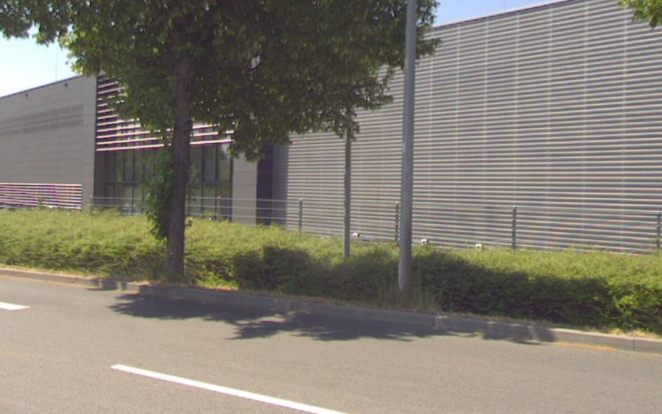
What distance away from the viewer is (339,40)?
10.4 meters

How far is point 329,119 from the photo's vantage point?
13053 millimetres

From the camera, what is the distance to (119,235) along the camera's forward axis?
18.8 metres

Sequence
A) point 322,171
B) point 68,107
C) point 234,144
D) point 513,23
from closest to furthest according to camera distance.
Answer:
point 234,144 < point 513,23 < point 322,171 < point 68,107

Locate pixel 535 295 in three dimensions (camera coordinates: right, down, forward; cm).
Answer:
(308, 130, 1278)

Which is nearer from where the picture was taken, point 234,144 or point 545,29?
point 234,144

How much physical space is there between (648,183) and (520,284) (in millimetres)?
12071

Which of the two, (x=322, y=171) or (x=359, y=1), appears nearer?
(x=359, y=1)

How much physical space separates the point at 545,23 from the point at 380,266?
14.0 metres

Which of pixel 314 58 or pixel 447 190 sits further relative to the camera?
pixel 447 190

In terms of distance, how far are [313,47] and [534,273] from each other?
5.11 metres

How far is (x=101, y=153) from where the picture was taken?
51.4 m

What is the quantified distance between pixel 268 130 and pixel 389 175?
16598 millimetres

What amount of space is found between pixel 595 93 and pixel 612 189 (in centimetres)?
280

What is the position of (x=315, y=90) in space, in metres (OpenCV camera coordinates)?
(-0.29, -2.11, 15.02)

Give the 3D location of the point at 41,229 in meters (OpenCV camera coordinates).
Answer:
(-7.68, 0.58, 20.93)

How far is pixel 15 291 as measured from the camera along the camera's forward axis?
11.7m

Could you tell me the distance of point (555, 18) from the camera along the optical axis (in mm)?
25662

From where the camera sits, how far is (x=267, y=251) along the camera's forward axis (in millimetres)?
16064

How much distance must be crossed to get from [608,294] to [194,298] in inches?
236

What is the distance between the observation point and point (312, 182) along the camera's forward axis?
34974 mm

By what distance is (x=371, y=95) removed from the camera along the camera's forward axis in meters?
13.7

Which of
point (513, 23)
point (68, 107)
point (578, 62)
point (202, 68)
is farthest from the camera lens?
point (68, 107)
